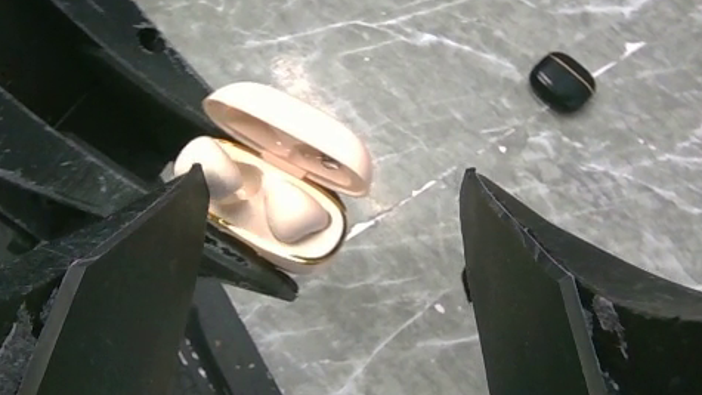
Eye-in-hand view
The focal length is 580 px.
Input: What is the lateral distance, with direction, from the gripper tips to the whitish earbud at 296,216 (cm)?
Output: 0.9 cm left
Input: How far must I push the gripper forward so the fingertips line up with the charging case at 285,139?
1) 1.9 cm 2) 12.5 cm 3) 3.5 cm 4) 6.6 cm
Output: 1
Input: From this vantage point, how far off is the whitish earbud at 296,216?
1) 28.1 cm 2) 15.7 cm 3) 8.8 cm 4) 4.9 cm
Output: 2
